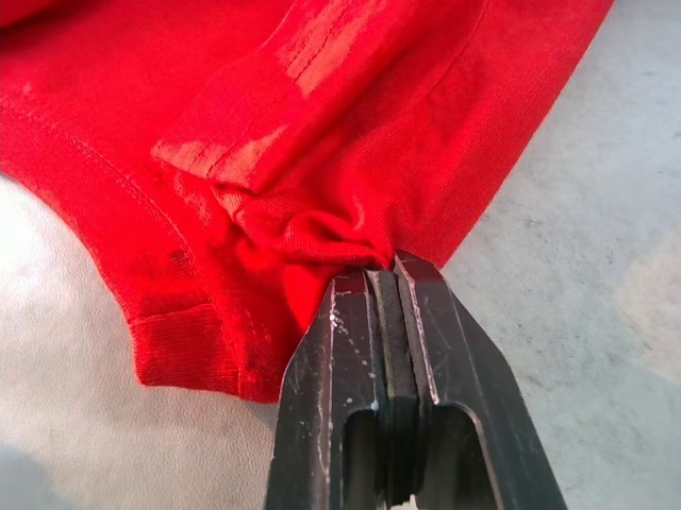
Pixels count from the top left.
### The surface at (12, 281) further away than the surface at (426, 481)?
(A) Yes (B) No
A

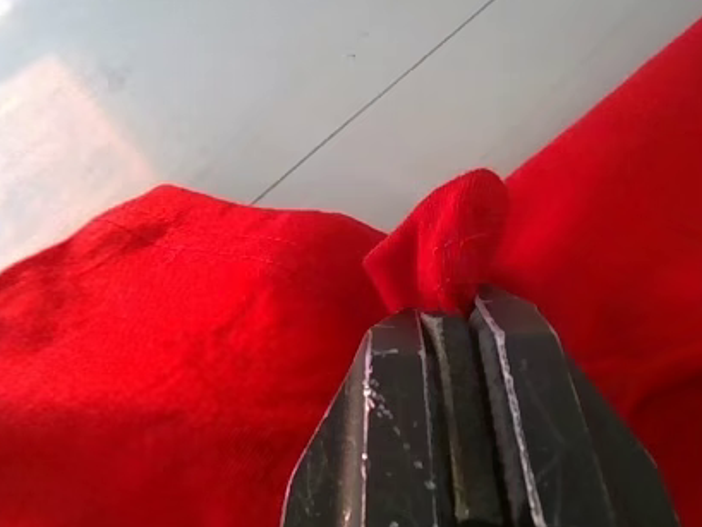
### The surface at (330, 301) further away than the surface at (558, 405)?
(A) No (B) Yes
B

